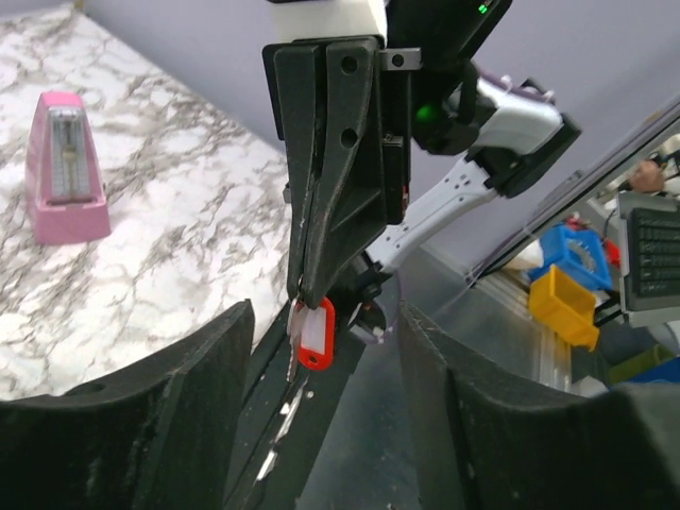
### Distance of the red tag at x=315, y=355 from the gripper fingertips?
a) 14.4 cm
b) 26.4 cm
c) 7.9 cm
c

